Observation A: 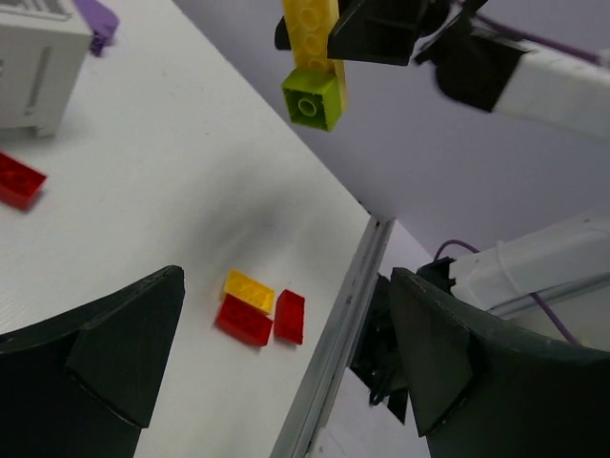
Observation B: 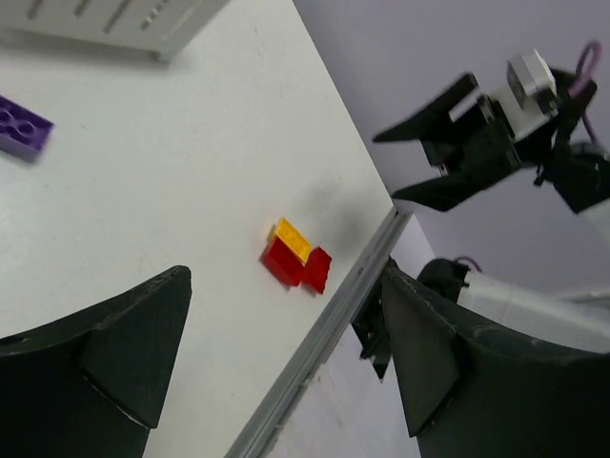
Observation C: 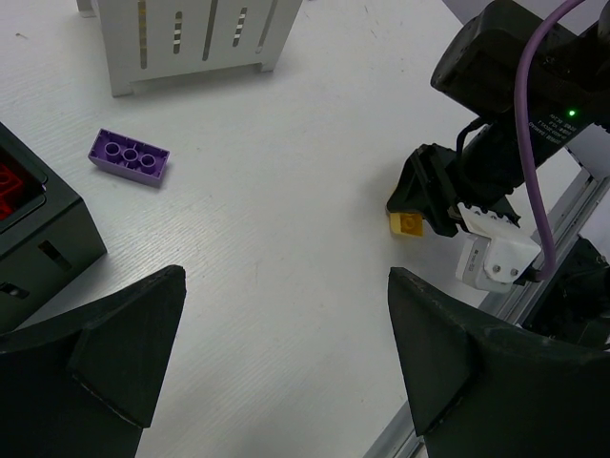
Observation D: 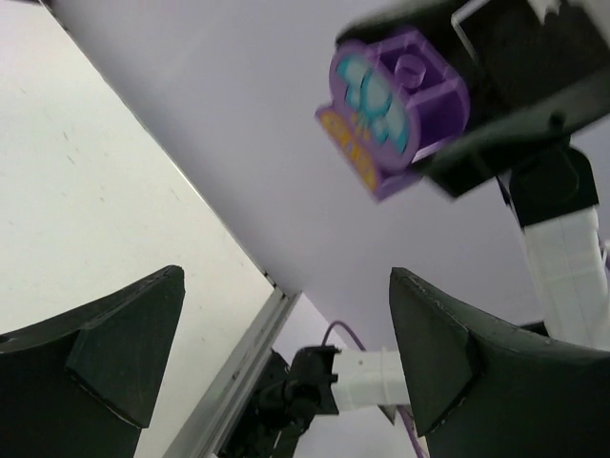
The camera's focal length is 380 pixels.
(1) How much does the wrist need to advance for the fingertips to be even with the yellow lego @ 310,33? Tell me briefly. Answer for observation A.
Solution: Roughly 14.1 cm.
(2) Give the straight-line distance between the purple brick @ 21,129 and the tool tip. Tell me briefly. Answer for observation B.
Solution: 28.0 cm, roughly.
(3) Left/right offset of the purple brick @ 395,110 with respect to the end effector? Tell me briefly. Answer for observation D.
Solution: 4.6 cm right to line up with the purple brick @ 395,110.
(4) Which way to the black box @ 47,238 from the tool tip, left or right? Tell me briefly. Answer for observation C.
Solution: I'd say left.
